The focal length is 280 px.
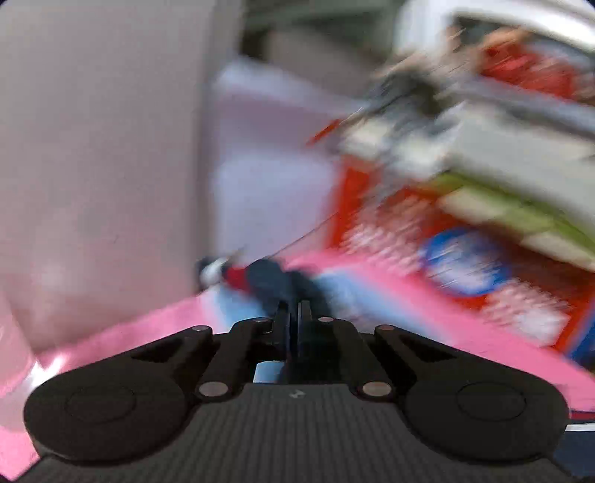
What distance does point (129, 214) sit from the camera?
0.595 ft

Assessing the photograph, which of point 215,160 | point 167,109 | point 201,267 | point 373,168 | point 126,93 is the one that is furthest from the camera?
point 373,168

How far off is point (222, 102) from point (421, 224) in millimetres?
257

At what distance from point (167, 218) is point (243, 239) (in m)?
0.095

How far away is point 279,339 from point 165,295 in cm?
17.1

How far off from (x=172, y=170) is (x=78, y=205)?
7.9 centimetres

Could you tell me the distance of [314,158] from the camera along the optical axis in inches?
12.67

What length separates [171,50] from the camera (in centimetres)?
14.8

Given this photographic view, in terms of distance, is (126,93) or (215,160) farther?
(215,160)

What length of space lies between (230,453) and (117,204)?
0.189 meters

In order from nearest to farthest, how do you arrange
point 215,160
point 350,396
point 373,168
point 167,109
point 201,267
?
point 350,396 → point 167,109 → point 215,160 → point 201,267 → point 373,168

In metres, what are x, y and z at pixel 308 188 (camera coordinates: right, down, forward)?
(0.014, -0.066, 0.335)

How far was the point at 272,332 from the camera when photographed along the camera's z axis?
0.101 meters

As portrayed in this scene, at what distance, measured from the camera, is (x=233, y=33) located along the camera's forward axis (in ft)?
0.576

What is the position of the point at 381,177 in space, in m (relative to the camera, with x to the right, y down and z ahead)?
(0.101, -0.078, 0.316)

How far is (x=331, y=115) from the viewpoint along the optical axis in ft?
1.011

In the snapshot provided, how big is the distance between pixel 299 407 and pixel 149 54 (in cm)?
21.2

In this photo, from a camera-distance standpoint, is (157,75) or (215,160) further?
(215,160)

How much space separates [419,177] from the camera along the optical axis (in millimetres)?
272

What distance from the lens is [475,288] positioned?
0.912 feet

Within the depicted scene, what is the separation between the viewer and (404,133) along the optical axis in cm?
28.7

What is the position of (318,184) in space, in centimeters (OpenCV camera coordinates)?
(2.6, -7.2, 34.4)

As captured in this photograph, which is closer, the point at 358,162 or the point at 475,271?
the point at 475,271
